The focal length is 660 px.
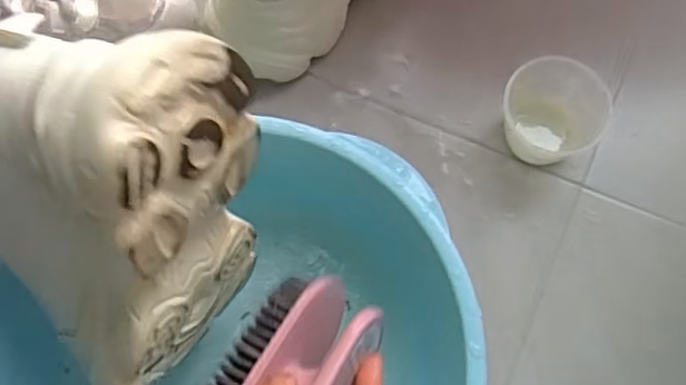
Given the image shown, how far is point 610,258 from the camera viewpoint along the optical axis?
489 millimetres

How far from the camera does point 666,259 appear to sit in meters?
0.483

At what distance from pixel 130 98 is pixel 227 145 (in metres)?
0.067

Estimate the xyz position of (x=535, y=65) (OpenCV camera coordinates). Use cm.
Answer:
(14.1, -9.4, 48.2)

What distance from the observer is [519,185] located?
51.5 cm

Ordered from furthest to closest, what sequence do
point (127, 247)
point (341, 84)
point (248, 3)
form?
point (341, 84)
point (248, 3)
point (127, 247)

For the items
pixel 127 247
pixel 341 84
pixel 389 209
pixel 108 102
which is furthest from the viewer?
pixel 341 84

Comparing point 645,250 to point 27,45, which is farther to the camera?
point 645,250

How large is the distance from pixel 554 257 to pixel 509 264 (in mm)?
34

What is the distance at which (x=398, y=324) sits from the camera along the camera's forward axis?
0.435m

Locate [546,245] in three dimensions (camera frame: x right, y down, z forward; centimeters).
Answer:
(15.5, 4.0, 50.0)

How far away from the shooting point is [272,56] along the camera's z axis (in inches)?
19.74

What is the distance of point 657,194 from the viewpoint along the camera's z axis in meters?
0.551

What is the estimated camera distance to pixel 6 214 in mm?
335

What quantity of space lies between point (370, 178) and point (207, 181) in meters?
0.134

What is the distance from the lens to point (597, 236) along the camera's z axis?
49.7cm

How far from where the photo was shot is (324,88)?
53.8 centimetres

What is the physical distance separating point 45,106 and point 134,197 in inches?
2.28

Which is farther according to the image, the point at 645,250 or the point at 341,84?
the point at 341,84

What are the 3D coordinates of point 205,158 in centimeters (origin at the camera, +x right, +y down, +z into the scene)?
(-6.1, -1.5, 30.0)

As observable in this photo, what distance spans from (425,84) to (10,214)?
0.343m

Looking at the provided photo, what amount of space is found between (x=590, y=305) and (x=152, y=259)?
32.7 centimetres

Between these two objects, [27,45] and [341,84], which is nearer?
[27,45]
